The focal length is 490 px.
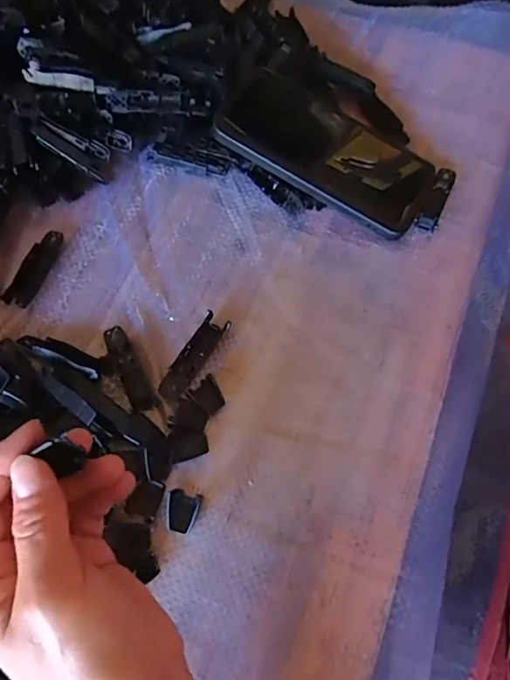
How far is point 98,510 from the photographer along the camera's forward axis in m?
0.232

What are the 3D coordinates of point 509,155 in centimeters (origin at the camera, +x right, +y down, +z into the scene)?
(21.4, -15.5, 41.4)

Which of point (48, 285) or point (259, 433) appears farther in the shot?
point (48, 285)

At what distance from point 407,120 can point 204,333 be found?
0.852 feet

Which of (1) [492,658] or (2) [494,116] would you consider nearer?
(1) [492,658]

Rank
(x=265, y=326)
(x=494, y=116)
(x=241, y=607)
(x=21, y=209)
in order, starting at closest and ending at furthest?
(x=241, y=607) < (x=265, y=326) < (x=21, y=209) < (x=494, y=116)

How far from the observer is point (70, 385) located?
11.86 inches

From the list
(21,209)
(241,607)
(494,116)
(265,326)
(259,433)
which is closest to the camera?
(241,607)

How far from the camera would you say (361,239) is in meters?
0.368

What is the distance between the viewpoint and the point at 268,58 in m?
0.400

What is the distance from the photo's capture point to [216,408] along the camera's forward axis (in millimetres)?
310

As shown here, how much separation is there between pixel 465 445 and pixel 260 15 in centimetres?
39.4

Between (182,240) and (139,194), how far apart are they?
5.7 cm

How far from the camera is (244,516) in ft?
0.934

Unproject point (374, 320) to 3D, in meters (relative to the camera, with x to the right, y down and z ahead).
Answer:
(0.083, -0.014, 0.341)

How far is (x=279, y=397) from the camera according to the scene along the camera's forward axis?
317 millimetres

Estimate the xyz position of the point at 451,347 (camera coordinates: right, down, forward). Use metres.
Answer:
(0.134, 0.005, 0.332)

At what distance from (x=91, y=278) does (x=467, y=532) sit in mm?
329

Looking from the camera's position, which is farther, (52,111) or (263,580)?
(52,111)

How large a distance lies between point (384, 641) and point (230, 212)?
0.302 meters

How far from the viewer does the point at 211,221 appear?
37.9cm

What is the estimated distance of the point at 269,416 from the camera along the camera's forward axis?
31.1 centimetres

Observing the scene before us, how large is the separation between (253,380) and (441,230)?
0.185 metres
